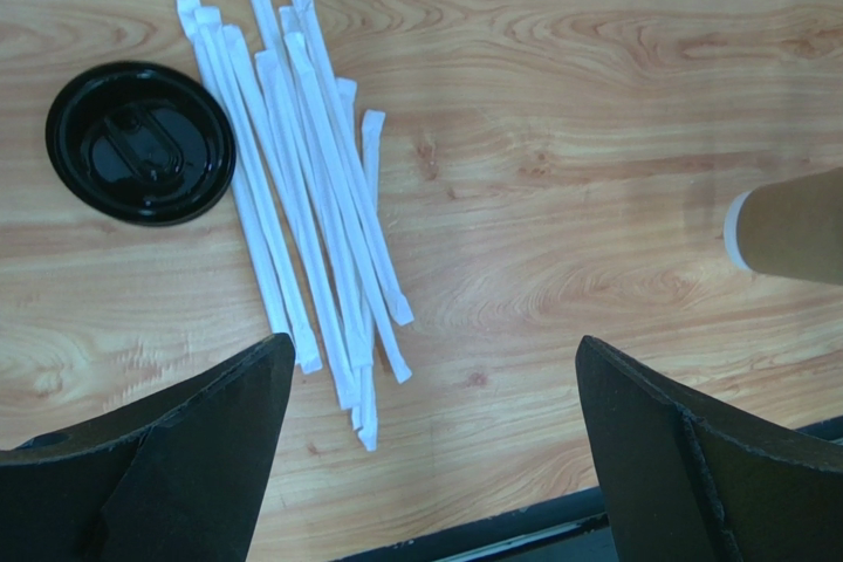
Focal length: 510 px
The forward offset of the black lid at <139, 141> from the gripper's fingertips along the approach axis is 6.5 inches.
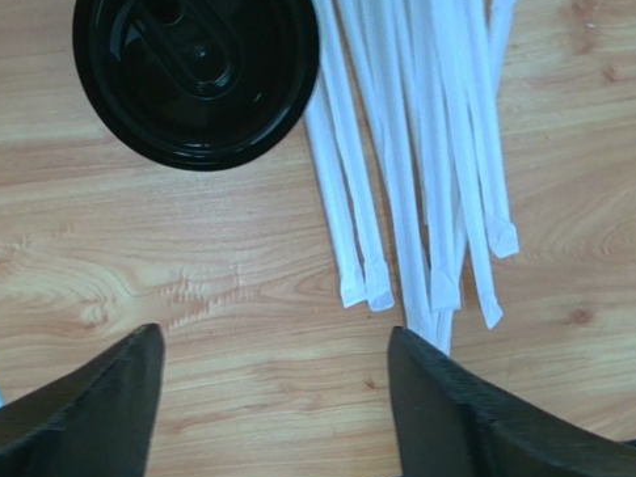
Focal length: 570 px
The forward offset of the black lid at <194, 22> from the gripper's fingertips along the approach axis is 5.2 inches.
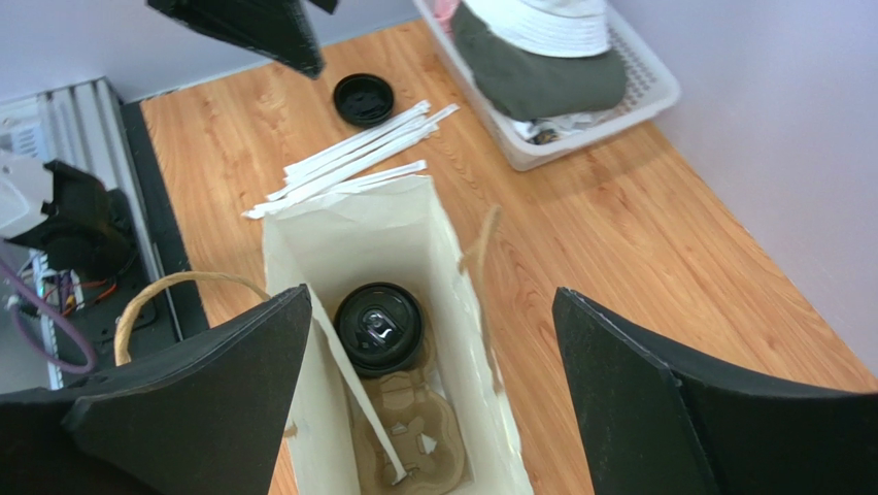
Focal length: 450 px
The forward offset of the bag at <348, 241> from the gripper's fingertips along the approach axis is 5.7 inches.
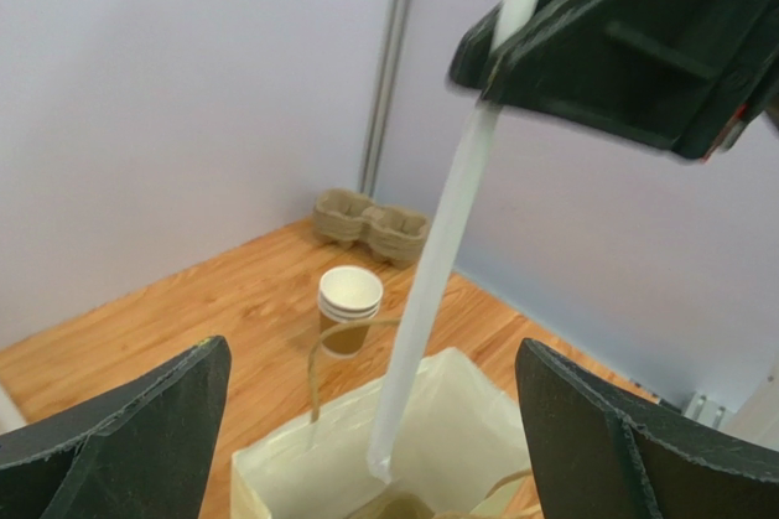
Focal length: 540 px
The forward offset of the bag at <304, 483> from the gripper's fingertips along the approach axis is 3.1 inches.
